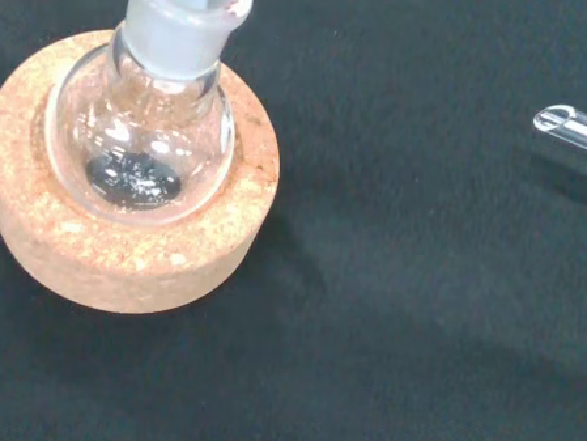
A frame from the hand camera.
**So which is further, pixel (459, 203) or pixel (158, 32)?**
Pixel (459, 203).

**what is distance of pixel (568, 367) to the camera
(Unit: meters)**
Approx. 0.258 m.

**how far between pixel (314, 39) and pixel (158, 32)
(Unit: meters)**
Approx. 0.131 m.

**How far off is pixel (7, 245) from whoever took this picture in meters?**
Approx. 0.222 m.

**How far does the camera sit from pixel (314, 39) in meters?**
Approx. 0.293 m.

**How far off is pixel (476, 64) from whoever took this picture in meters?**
Approx. 0.310 m.

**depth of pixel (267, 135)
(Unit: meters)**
Approx. 0.230 m.

